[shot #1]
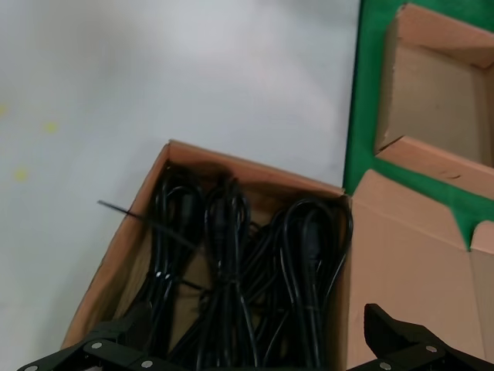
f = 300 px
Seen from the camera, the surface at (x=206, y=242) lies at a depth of 0.264 metres.
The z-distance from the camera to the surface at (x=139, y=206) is 0.257 metres.
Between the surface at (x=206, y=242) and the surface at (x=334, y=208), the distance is 0.130 metres.
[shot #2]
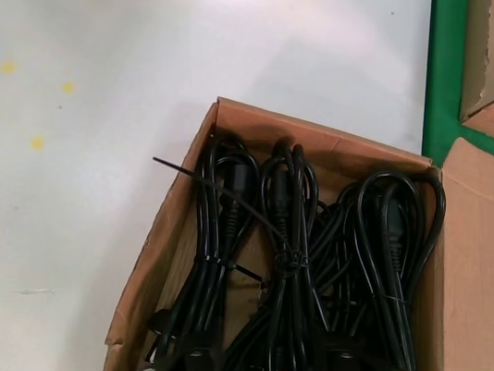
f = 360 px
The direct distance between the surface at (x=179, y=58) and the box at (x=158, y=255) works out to 0.207 metres.
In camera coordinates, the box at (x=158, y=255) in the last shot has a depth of 0.239 metres.
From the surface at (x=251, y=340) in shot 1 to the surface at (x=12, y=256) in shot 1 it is 0.227 metres.
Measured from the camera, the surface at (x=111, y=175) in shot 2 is 0.304 metres away.
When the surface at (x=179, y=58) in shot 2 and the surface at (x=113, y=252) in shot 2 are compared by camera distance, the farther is the surface at (x=179, y=58) in shot 2.
